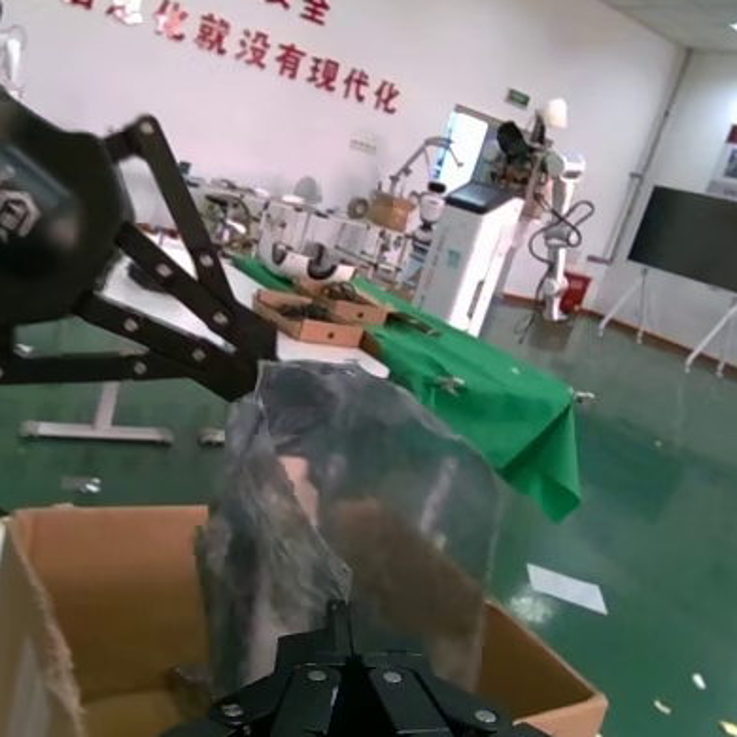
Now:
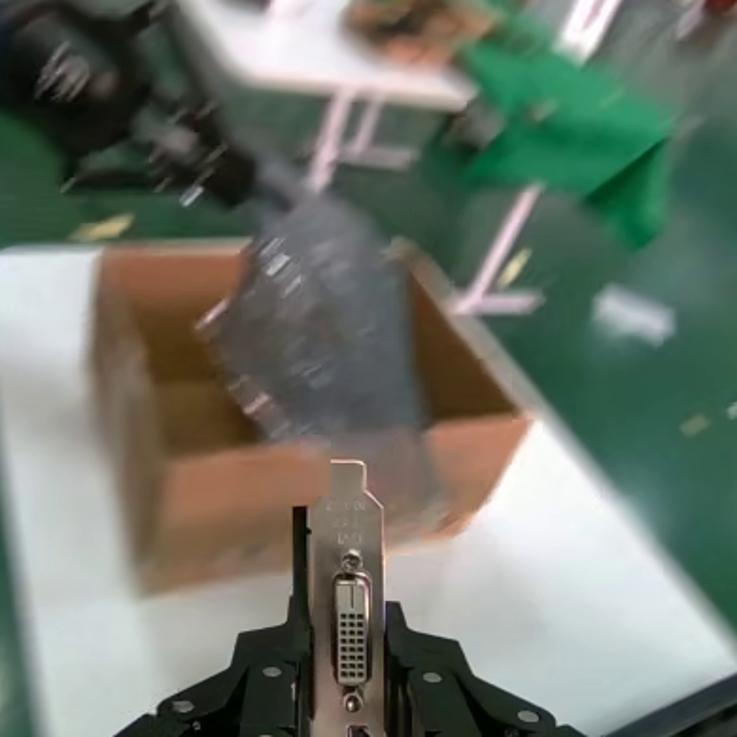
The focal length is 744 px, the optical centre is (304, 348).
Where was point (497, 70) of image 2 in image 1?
[405, 349]
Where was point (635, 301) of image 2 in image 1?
[559, 579]
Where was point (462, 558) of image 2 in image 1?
out of view
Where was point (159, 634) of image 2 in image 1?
out of view
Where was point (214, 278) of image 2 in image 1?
[160, 546]
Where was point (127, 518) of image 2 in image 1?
out of view
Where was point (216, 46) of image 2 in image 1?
hidden
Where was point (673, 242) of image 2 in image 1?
[584, 512]
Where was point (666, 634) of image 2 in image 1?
out of view
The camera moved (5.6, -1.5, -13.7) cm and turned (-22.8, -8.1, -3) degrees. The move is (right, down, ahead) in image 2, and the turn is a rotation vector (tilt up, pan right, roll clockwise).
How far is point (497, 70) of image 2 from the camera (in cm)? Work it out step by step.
Same point in image 1: (405, 349)
Lens distortion: small
Without the rotation = (405, 349) rotated by (22.8, 8.1, 3) degrees = (538, 40)
Shift in x = 538 - 497 = 41 px
Pixels from centre = 538 - 304 = 234 px
Depth = (focal length × move right - pixels from centre × move ahead) / shift = (744 × 5.6 - 234 × (-13.7)) / 41 = (4166.4 - (-3205.8)) / 41 = 7372.2 / 41 = 179.8 cm
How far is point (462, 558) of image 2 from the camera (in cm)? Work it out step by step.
Same point in image 1: out of view, so can't triangulate
Depth by eye ≈ 67.3 cm
